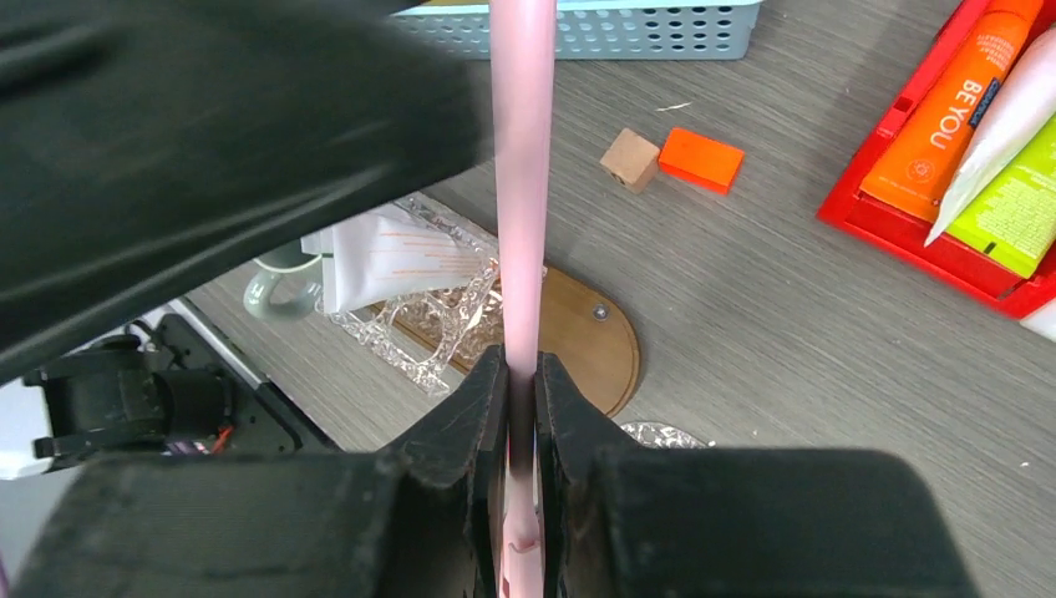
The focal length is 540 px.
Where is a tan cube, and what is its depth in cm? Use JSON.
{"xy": [628, 161], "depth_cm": 36.8}
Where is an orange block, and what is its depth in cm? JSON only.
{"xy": [701, 161], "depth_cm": 35.7}
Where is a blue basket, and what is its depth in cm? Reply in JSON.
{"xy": [610, 30], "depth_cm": 35.6}
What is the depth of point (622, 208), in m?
0.397
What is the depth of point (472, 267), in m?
0.312
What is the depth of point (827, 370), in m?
0.346
